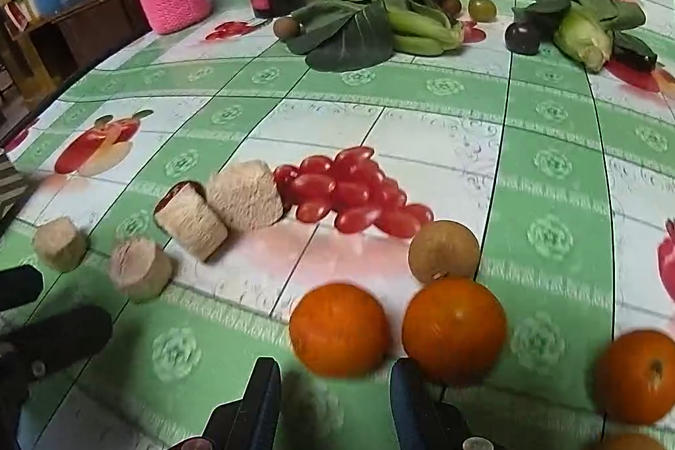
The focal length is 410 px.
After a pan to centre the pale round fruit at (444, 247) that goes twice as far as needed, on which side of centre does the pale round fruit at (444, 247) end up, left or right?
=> left
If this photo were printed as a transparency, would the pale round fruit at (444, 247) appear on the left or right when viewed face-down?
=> left
